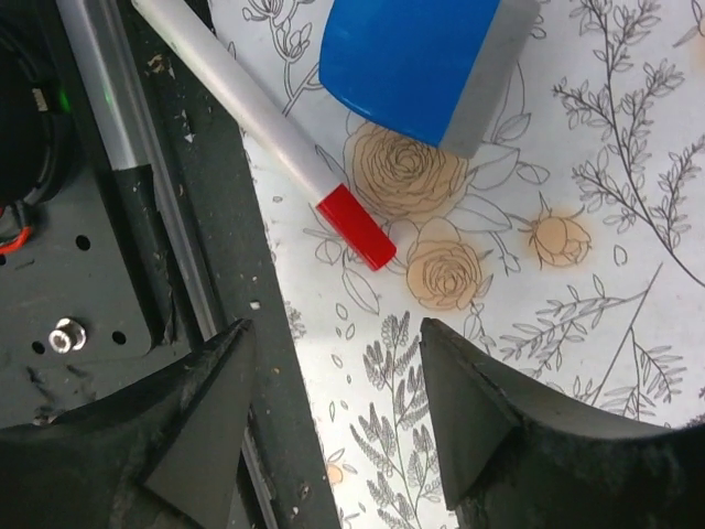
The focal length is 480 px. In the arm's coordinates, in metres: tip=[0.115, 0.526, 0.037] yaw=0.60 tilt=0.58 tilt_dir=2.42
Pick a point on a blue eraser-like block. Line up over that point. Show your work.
Blue eraser-like block: at (418, 61)
Where the gripper would land: (350, 294)
Offset right in the picture ≈ 0.022 m
Offset up in the picture ≈ 0.077 m
Picture right, in the arm's axes = (cos(yaw), sin(yaw)) = (cos(0.60), sin(0.60)) = (0.825, 0.565)
Picture up, in the arm's axes = (-sin(yaw), cos(yaw)) = (-0.565, 0.825)
Move = offset right × picture right + offset up × picture up = 0.022 × (0.825, 0.565) + 0.077 × (-0.565, 0.825) = (-0.025, 0.076) m
New position = tip + move = (0.115, 0.526) + (-0.025, 0.076) = (0.090, 0.602) m
Distance to move = √((-0.025)² + 0.076²) = 0.080 m
Lined up to begin with (within 0.02 m)? 0.080 ≥ 0.02, so no
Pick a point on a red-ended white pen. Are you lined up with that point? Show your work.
Red-ended white pen: at (203, 57)
Where the gripper would land: (350, 294)
Offset right in the picture ≈ -0.044 m
Offset up in the picture ≈ 0.081 m
Picture right, in the arm's axes = (cos(yaw), sin(yaw)) = (cos(0.60), sin(0.60)) = (0.825, 0.565)
Picture up, in the arm's axes = (-sin(yaw), cos(yaw)) = (-0.565, 0.825)
Move = offset right × picture right + offset up × picture up = -0.044 × (0.825, 0.565) + 0.081 × (-0.565, 0.825) = (-0.082, 0.042) m
New position = tip + move = (0.115, 0.526) + (-0.082, 0.042) = (0.033, 0.568) m
Distance to move = √((-0.082)² + 0.042²) = 0.092 m
Lined up (within 0.02 m)? 0.092 ≥ 0.02, so no
